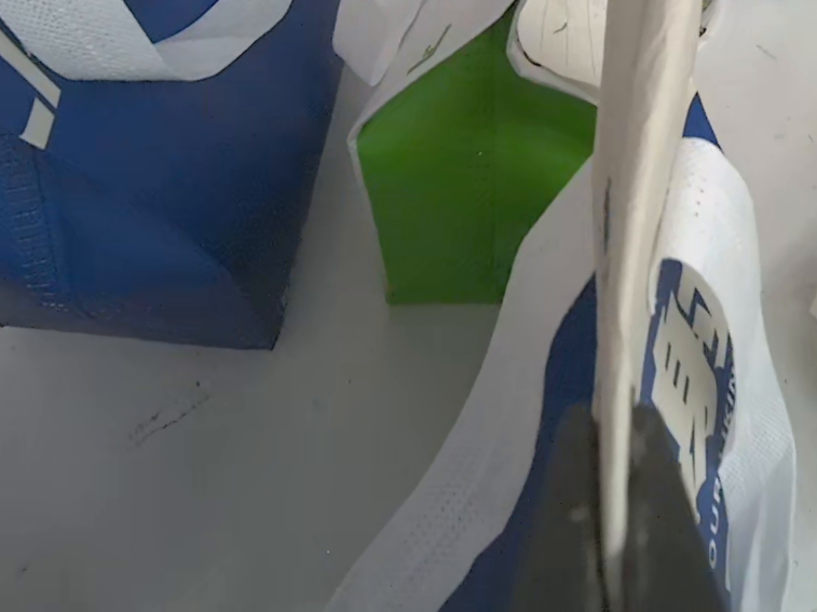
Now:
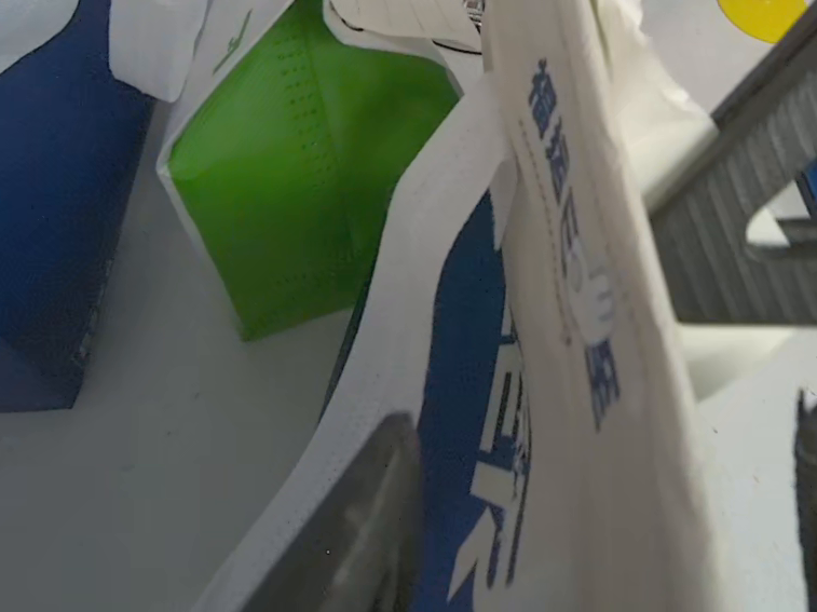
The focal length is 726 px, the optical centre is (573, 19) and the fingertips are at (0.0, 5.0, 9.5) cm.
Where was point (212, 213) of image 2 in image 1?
[383, 187]
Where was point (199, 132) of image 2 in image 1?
[388, 117]
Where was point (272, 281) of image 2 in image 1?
[422, 257]
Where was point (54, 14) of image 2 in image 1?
[276, 4]
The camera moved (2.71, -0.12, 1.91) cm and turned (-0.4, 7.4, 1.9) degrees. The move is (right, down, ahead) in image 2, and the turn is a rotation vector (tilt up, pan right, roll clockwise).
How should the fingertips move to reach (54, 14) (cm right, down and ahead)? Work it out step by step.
Same point in image 1: (276, 4)
Lens distortion: small
With the camera's turn undone = (276, 4) rotated by (0.4, -7.4, -1.9) degrees = (159, 10)
Shift in x = 159 − 54 = 105 px
Pixels from centre = 159 − 573 = -414 px
Depth = (focal length × move right − pixels from centre × move ahead) ÷ shift = (726 × 2.71 − (-414) × 1.91) ÷ 105 = (1967.46 − (-790.74)) ÷ 105 = 2758.2 ÷ 105 = 26.3 cm
Right of the camera ≈ -19.0 cm
Down from the camera ≈ -0.2 cm
From the fingertips = (right, down, depth) − fingertips = (-19.0, -0.2, 26.3) − (0.0, 5.0, 9.5) = (-19.0, -5.2, 16.8) cm
Between the fingers? no
